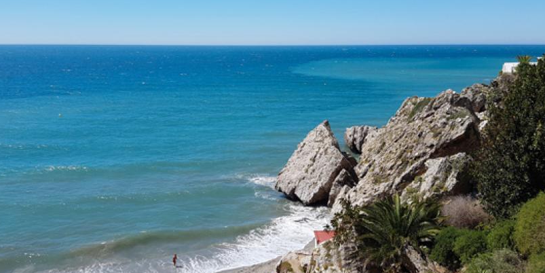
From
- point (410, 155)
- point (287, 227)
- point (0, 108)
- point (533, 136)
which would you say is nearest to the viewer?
point (533, 136)

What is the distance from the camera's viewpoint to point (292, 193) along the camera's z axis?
126 ft

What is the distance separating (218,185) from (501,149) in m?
26.7

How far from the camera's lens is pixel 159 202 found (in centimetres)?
3842

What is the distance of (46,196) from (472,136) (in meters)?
30.5

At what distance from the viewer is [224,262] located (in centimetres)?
2903

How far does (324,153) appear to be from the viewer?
3821 centimetres

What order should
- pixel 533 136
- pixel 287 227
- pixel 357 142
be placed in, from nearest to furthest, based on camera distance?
pixel 533 136
pixel 287 227
pixel 357 142

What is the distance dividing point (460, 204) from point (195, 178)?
2807cm

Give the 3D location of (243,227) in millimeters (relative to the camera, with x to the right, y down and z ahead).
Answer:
(-1851, 5871, 33532)

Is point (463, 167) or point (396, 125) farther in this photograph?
point (396, 125)

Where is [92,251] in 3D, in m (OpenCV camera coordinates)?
(-10.51, 6.72, 30.00)

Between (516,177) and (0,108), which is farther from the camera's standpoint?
(0,108)

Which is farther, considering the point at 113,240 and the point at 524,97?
the point at 113,240

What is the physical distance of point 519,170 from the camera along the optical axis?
18.6 metres

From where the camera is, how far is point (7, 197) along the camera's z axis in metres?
38.7

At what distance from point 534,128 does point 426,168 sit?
7902 millimetres

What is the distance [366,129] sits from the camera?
169ft

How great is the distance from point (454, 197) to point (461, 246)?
5.18 meters

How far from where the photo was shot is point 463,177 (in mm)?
21977

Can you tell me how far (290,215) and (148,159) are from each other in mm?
19893

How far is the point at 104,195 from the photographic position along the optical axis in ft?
129

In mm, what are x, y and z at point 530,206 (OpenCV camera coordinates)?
(7967, 2172, 16239)
